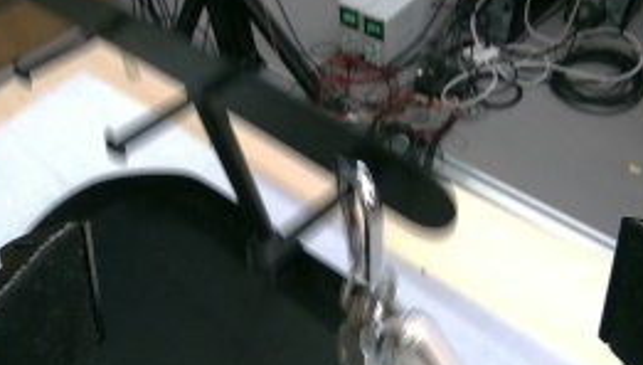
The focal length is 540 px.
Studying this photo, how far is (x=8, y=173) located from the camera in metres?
0.431

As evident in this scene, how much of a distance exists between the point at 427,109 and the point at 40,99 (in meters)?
1.010

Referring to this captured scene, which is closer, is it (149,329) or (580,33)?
(149,329)

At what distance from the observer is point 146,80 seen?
1.711 ft

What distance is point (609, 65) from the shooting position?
4.560 feet

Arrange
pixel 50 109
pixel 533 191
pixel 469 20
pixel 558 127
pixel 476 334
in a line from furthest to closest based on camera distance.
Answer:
pixel 469 20
pixel 558 127
pixel 533 191
pixel 50 109
pixel 476 334

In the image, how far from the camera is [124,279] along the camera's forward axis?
0.345 m

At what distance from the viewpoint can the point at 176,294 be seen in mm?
333

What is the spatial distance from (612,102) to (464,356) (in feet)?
3.985

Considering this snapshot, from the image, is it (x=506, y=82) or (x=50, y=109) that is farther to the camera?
(x=506, y=82)

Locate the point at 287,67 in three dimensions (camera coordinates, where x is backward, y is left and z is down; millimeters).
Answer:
(-1380, 90, -289)

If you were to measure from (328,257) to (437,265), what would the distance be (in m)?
0.070

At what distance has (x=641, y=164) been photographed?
119.1cm

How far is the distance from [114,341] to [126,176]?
11.7cm

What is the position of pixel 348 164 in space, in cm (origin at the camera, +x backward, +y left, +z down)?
(-14.2, -0.7, -0.5)

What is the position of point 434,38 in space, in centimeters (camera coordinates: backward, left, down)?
(-151.1, -30.7, -39.2)

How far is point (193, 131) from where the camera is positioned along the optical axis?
437 mm

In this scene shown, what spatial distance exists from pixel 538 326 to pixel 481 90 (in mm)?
1147

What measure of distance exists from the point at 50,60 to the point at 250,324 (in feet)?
0.606

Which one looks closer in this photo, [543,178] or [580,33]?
[543,178]

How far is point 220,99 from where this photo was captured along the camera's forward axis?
0.179 m

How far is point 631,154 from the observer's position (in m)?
1.211

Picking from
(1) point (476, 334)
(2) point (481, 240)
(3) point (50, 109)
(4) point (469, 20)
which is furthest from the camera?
(4) point (469, 20)
